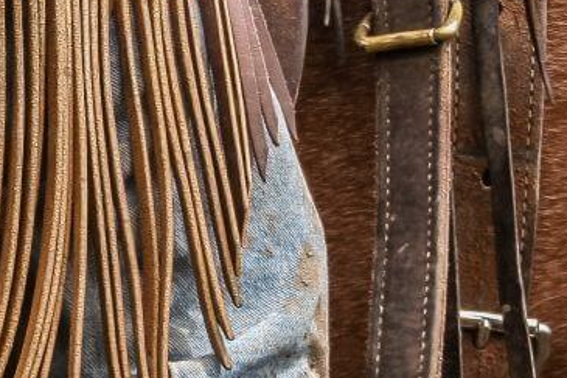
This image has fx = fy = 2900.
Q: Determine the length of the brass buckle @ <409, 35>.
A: 5 cm
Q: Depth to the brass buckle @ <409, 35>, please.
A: 129 cm
